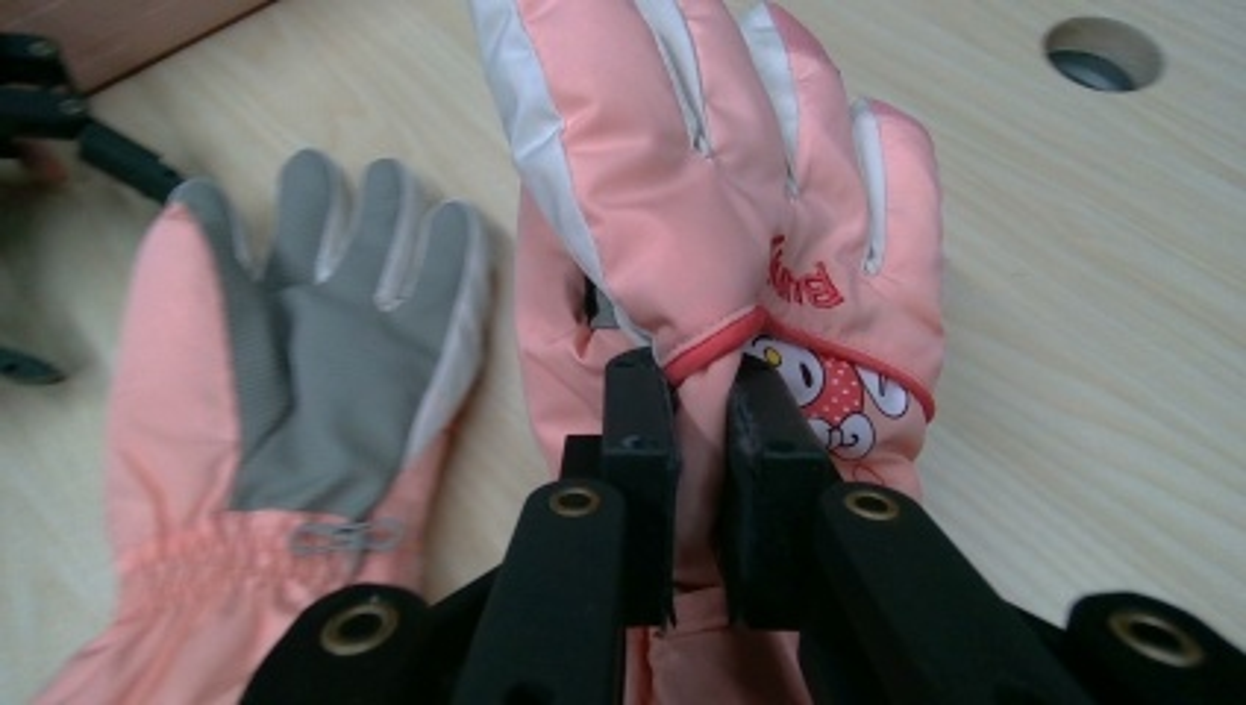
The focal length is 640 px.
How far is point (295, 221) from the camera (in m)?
0.230
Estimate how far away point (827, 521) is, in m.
0.066
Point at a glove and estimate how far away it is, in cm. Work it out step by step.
Pixel: (295, 368)
Edge pixels: (110, 407), (435, 477)
Span in pixels = √((435 - 110)² + (477 - 407)²) = 332 px
True span ≈ 9.5 cm
Depth = focal length · true span / span in pixels = 640 · 9.5 / 332 = 18.3 cm
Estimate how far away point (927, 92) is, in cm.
27.7
